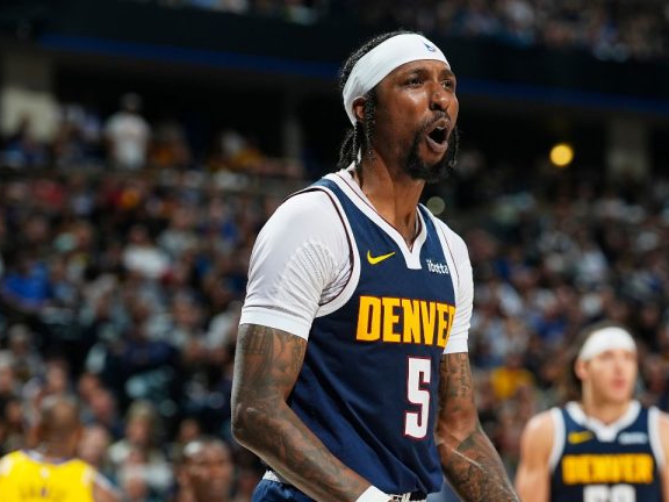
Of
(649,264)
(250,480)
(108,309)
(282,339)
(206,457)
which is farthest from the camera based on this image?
(649,264)

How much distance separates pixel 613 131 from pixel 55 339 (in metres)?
30.2

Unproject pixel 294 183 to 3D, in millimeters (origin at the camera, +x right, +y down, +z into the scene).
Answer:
(-601, -1020, 41358)

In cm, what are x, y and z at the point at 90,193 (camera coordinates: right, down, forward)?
(-303, -71, 3415)

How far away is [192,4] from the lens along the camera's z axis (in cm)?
4407

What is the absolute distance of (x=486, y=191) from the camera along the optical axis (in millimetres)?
46278

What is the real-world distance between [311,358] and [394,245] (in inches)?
18.0

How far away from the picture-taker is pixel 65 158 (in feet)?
119

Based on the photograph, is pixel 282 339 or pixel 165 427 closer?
pixel 282 339

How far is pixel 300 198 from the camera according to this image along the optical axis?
7.41 meters

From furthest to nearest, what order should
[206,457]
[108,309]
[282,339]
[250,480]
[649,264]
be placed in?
[649,264] > [108,309] > [250,480] > [206,457] > [282,339]

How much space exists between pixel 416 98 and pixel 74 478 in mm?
8702

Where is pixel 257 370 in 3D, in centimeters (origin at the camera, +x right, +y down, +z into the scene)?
(-20, 30, 705)

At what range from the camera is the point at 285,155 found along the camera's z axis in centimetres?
4964

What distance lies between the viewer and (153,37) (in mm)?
43675

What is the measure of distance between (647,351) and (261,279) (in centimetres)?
2786

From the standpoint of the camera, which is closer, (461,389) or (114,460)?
(461,389)

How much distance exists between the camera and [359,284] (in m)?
7.30

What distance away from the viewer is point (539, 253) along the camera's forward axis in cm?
4008

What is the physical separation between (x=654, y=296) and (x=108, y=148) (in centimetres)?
798

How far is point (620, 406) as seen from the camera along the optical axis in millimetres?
14743

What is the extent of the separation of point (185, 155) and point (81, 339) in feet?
46.6

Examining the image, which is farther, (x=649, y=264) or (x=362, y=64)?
(x=649, y=264)
